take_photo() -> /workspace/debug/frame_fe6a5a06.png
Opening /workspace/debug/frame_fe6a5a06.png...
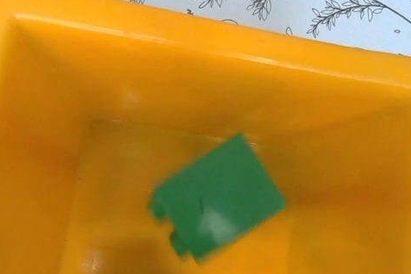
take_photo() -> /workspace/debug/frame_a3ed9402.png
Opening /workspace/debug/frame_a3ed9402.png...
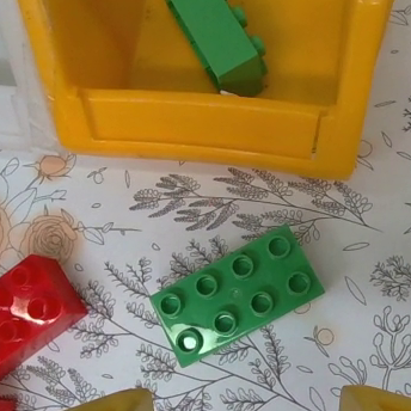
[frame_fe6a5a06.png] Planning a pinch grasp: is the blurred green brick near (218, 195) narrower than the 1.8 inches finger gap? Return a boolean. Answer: True
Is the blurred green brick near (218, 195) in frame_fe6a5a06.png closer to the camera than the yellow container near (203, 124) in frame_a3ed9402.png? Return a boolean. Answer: True
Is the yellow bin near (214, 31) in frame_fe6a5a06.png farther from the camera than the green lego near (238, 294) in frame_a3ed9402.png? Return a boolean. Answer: False
